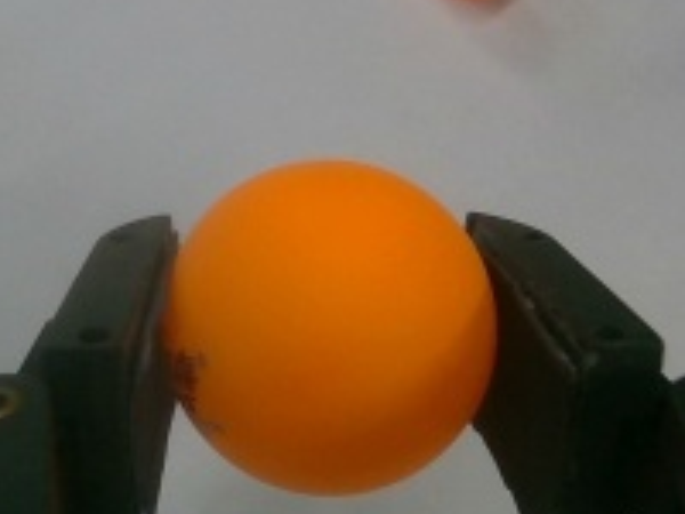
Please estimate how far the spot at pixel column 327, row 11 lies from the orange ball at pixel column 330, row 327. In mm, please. I'd say 235 millimeters.
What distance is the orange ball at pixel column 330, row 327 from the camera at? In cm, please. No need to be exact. 6 centimeters, roughly.
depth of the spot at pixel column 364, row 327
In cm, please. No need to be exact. 7 centimeters, roughly.
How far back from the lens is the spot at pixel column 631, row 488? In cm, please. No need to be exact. Looks like 7 centimeters.
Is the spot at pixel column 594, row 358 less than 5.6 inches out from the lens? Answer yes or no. yes
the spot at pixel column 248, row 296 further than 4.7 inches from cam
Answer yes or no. no
